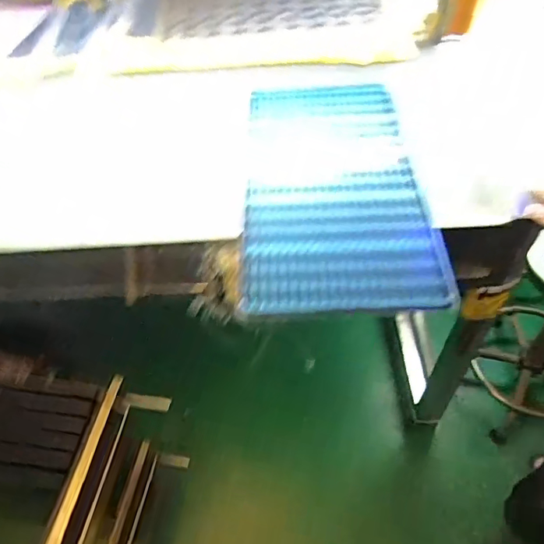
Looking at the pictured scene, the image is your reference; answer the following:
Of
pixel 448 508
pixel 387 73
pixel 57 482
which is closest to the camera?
pixel 57 482

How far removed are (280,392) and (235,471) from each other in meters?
0.239

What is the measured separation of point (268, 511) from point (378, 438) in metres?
0.351

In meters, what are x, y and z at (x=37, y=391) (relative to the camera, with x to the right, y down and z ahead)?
(-0.384, 0.196, 0.799)

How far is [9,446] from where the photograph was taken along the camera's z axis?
73.9 centimetres

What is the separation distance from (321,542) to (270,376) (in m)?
0.446

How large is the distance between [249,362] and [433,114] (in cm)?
78.4

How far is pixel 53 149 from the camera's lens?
3.361ft

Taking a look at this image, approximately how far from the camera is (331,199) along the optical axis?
0.687m

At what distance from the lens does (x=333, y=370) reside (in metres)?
1.315

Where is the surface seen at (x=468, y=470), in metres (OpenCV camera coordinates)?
(0.512, 0.516, 1.270)

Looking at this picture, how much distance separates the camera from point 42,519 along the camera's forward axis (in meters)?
0.700

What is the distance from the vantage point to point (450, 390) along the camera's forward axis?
1205 millimetres

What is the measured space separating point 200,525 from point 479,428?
2.531ft

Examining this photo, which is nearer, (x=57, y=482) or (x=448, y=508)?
(x=57, y=482)

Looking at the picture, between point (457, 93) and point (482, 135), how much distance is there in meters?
0.166

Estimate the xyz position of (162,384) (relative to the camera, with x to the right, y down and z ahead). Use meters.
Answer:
(-0.291, 0.299, 1.299)

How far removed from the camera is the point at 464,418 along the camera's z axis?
1304 millimetres

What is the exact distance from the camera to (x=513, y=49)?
107.9 cm

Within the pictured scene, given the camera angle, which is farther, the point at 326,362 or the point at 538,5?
the point at 326,362

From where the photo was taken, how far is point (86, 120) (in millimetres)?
999

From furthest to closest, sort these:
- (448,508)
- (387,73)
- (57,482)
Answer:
1. (448,508)
2. (387,73)
3. (57,482)

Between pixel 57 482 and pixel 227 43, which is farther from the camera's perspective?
pixel 227 43
